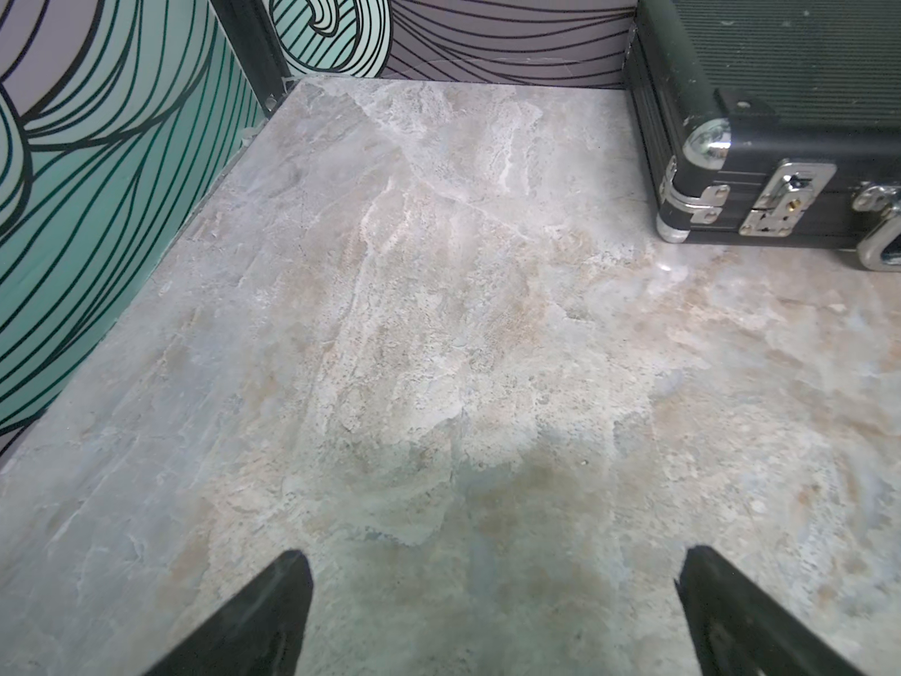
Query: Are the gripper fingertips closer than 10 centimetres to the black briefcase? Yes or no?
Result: No
